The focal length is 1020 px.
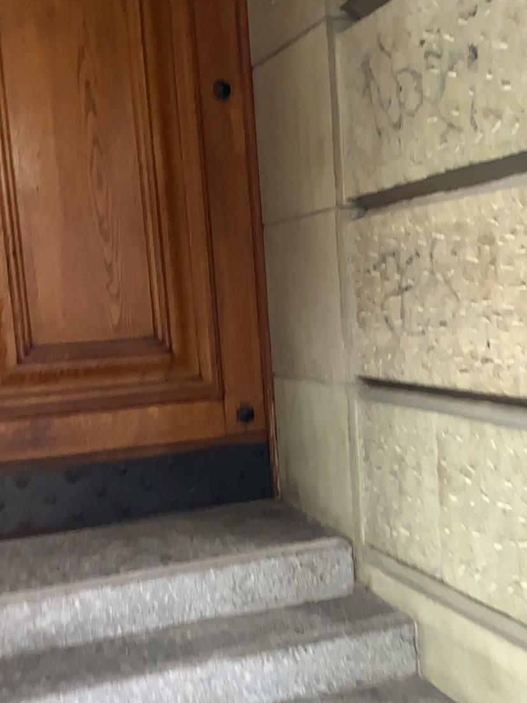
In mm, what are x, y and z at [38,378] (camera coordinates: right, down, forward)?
(-729, 89, 3339)

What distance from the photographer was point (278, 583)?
289 centimetres

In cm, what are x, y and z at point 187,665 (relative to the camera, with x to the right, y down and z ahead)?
(-20, 81, 259)

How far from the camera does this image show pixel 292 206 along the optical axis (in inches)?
127

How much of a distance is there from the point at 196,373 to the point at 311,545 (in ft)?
2.65

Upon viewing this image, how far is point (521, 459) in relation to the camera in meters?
2.17

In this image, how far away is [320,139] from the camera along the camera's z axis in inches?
116

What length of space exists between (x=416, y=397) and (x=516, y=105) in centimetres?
80

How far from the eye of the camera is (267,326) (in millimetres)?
3598

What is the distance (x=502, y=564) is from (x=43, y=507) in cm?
163

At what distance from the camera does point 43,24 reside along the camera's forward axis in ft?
10.8

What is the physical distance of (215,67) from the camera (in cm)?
347

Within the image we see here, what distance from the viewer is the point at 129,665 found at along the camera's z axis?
261 centimetres

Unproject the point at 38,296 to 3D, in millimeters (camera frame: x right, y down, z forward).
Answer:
(-722, -173, 3326)

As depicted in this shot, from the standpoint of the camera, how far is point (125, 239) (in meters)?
3.41
